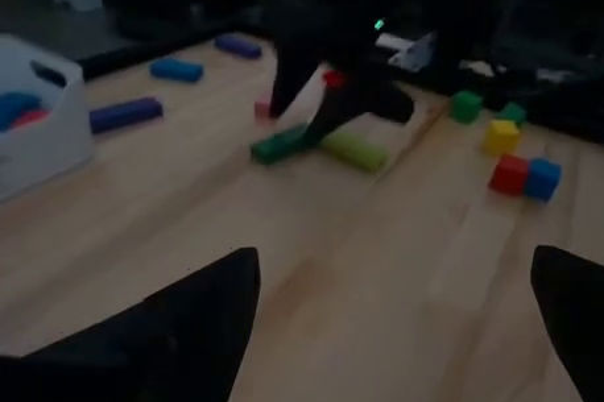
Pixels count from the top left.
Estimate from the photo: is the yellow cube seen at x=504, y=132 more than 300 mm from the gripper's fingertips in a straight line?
Yes
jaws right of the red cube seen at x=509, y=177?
No
